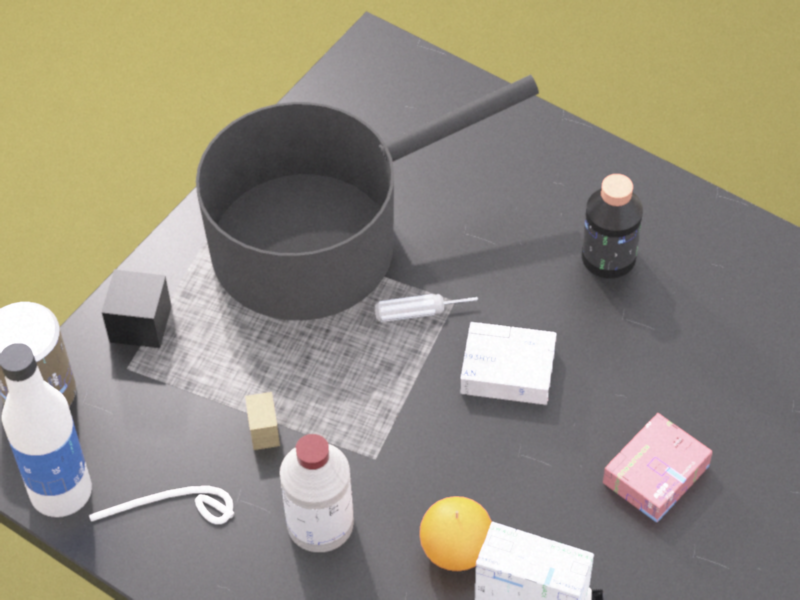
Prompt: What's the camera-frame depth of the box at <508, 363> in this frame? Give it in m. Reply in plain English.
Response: 1.84 m, roughly.

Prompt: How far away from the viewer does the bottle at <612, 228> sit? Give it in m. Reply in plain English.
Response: Looks like 1.87 m.

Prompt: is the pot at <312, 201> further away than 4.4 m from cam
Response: nope

